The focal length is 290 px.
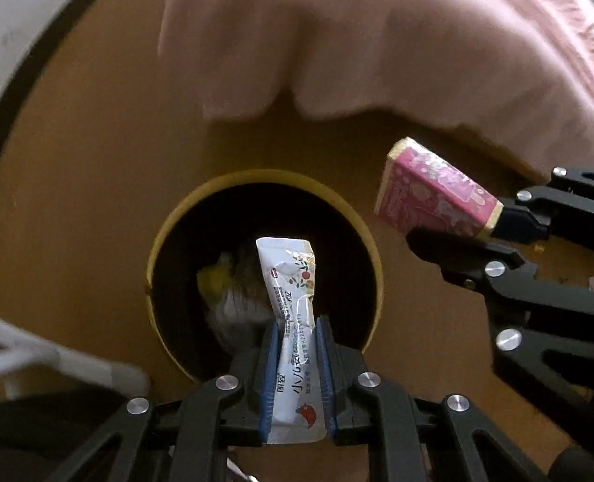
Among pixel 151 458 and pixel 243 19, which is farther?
pixel 243 19

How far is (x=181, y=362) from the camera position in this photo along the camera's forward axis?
9.95 inches

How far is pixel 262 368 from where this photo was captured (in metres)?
0.083

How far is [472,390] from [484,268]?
60.4 centimetres

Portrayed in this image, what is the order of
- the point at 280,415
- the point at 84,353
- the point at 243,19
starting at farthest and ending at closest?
the point at 84,353
the point at 243,19
the point at 280,415

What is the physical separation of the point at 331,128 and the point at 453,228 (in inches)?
18.35

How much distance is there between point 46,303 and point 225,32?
566 millimetres

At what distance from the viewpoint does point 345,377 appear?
79 millimetres

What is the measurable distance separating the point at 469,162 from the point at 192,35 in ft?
1.802

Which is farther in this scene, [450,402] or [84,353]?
[84,353]

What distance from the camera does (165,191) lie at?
0.489 m

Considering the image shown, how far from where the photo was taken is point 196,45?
0.850 feet

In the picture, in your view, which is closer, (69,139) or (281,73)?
(281,73)

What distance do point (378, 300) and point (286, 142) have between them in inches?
13.42

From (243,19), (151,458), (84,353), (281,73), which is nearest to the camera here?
(151,458)

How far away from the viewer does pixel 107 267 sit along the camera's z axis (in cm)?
44.8

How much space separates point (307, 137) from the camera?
51.7 cm

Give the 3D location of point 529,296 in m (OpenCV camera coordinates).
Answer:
(0.082, 0.018, 0.076)

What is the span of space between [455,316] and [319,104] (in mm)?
471

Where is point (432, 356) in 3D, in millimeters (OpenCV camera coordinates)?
(270, 223, 493)

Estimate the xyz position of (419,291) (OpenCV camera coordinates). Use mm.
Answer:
(228, 91, 501)

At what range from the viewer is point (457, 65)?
0.241 m

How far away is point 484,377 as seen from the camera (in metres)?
0.509
